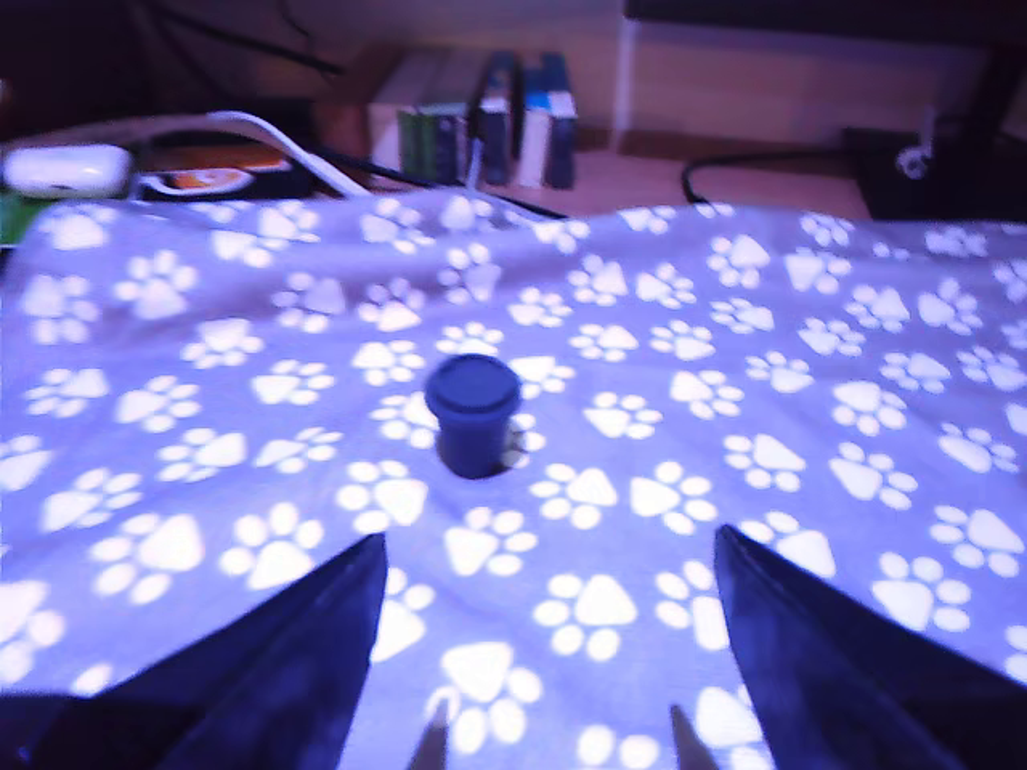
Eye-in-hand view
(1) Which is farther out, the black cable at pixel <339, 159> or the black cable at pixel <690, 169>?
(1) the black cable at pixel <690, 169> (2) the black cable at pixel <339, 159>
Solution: (1)
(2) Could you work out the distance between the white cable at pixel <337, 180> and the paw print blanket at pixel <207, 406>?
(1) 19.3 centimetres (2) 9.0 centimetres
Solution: (1)
